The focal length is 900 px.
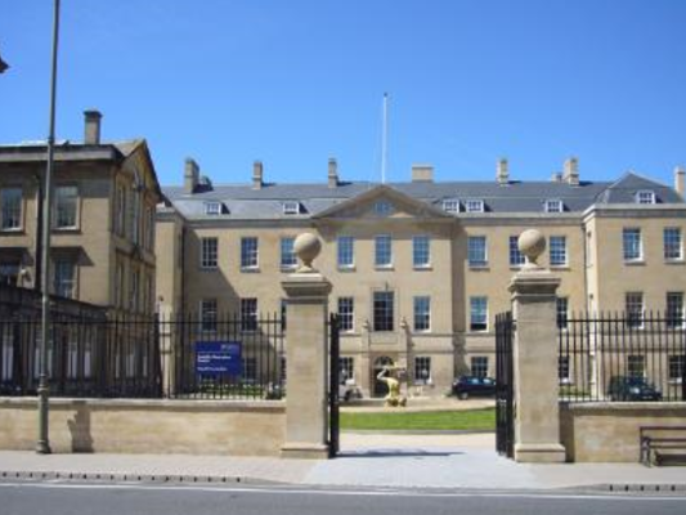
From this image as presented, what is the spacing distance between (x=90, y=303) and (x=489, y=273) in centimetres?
2822

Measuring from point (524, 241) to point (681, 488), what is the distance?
214 inches

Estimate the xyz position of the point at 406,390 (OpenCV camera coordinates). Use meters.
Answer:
(3.84, 8.11, 54.51)

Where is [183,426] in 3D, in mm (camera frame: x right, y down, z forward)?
(-3055, 3240, 17156)

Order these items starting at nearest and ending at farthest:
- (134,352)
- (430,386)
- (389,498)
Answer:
(389,498), (134,352), (430,386)

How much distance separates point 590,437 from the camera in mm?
16384

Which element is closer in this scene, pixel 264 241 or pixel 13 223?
pixel 13 223

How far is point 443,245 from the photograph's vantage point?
192 feet

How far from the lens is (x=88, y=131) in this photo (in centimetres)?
4369

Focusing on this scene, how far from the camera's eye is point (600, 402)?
55.1 ft

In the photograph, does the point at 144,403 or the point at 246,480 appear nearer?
the point at 246,480

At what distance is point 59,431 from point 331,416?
5.36m

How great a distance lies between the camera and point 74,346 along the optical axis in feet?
120

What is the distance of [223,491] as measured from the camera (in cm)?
1324

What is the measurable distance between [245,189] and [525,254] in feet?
161

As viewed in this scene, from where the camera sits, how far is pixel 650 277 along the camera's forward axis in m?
56.9

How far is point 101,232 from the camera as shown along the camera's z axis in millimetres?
40744

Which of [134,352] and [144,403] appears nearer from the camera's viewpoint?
[144,403]

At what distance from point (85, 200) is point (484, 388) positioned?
25.1 m

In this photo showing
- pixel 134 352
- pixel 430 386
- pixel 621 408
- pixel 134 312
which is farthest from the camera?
pixel 430 386

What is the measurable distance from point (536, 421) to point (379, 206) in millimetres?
42911

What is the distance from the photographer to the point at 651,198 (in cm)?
5865

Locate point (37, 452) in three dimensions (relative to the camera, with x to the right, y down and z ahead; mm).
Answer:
(-5887, 3763, 17311)
